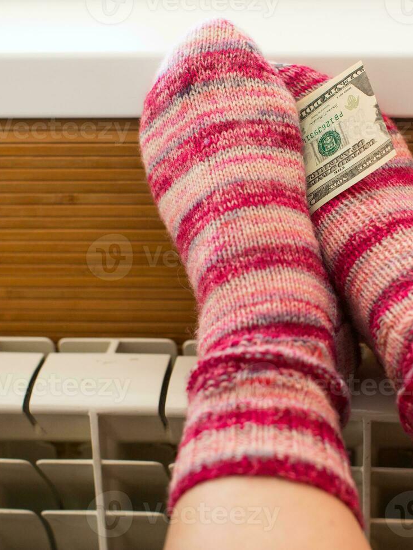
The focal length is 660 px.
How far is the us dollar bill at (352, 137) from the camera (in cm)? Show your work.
Endpoints: (360, 62), (311, 213)
Actual size ~ 15.4 cm
Size in the image = sqrt((360 - 311)**2 + (213 - 62)**2) = 159 px
Depth = focal length * actual size / size in the image = 660 * 15.4 / 159 = 63.9 cm
